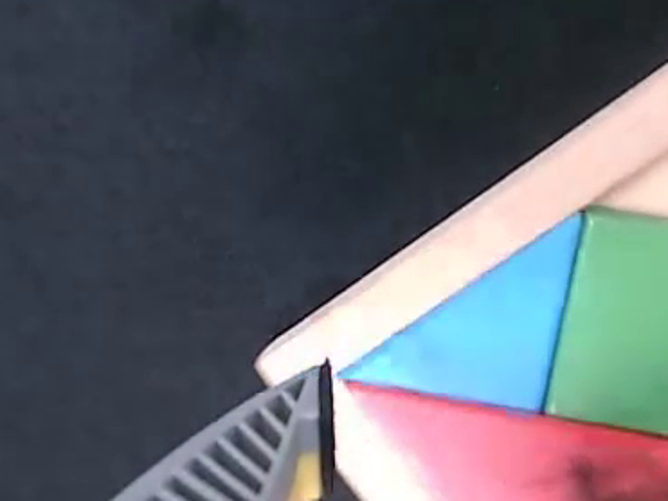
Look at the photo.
the blue triangle at <479, 343> depth (from camera) = 5 inches
point <346, 318> depth (from camera) = 5 inches
3D distance between point <634, 424> and the blue triangle at <479, 343> = 1 inch
nearer to lens (point <119, 429> / point <634, 424>) = Point <634, 424>
distance from point <119, 429> to point <222, 489> = 2 inches
distance between point <346, 318> and point <620, 78> = 2 inches
distance camera to point <620, 78> = 5 inches
camera range to point <222, 489> = 4 inches
